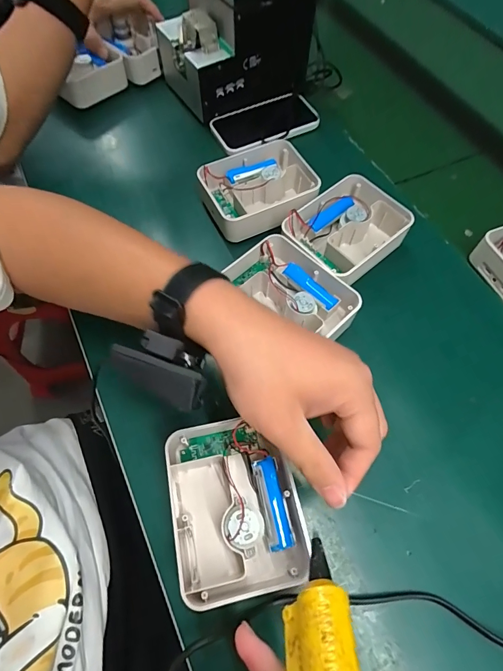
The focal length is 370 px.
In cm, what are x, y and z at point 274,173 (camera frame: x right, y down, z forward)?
(2.7, -19.6, 44.4)

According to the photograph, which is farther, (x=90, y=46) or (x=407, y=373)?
(x=90, y=46)

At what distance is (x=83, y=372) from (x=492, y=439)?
3.146ft

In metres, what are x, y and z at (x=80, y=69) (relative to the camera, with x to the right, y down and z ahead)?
(-0.251, -0.390, 0.539)

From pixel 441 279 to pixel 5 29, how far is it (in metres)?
0.551

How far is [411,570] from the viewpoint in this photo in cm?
30.2

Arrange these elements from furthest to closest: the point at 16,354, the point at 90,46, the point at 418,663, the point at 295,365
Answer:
the point at 16,354 → the point at 90,46 → the point at 418,663 → the point at 295,365

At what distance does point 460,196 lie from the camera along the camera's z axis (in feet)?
1.657

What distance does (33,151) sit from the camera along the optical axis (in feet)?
1.550

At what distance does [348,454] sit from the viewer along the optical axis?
0.244 meters

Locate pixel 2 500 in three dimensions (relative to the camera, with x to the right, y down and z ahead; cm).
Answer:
(-21.6, 14.3, 31.9)

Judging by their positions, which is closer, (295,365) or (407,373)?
(295,365)

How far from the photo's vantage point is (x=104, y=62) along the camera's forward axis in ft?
1.787

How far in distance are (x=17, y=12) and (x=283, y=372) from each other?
0.476 m

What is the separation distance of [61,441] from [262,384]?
35.8 cm

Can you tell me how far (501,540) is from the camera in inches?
12.28

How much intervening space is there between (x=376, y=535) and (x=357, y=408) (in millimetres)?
159

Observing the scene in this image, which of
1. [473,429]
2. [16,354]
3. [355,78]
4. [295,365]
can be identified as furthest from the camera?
[16,354]

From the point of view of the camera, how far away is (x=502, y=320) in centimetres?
41.0

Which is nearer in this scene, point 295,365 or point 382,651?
point 295,365

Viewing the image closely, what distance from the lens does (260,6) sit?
0.442m

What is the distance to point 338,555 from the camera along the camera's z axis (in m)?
0.306

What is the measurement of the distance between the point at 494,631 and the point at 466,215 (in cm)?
45.4
